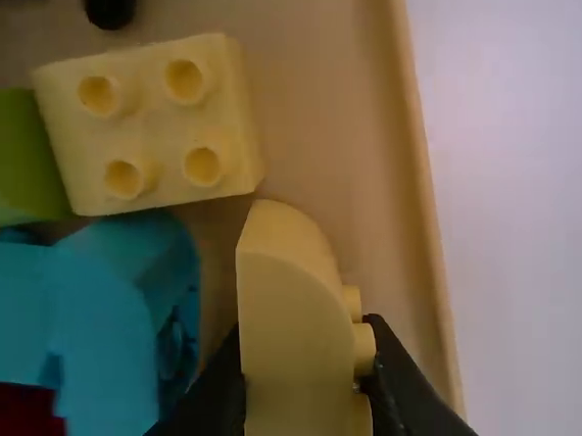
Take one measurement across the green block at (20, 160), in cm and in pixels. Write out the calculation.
True size ≈ 2.8 cm
Edge pixels: (17, 88), (24, 221)
Size in pixels = sqrt((24 - 17)^2 + (221 - 88)^2) = 133 px
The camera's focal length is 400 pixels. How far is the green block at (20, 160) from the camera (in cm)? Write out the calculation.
Depth = focal length * true size / size in pixels = 400 * 2.8 / 133 = 8.4 cm
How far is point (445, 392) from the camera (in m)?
0.12
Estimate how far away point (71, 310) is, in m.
0.08
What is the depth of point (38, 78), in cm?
8.0
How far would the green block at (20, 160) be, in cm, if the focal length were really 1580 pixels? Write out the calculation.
Depth = focal length * true size / size in pixels = 1580 * 2.8 / 133 = 33.3 cm
